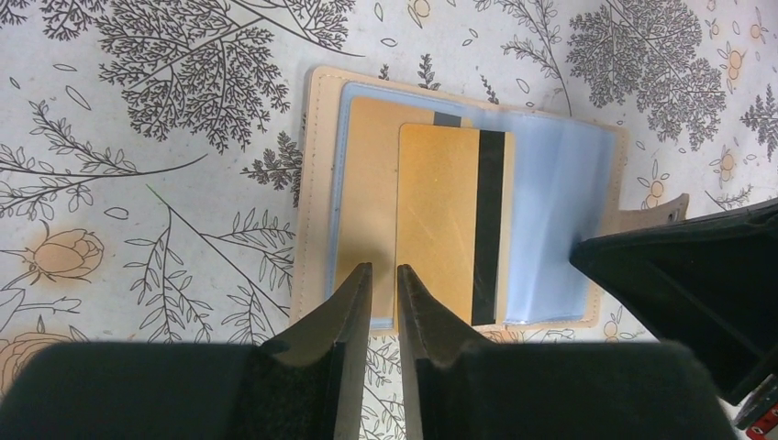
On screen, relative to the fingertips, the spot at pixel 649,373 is lower.
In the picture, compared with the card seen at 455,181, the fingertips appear lower.
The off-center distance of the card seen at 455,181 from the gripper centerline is 2.9 centimeters right.
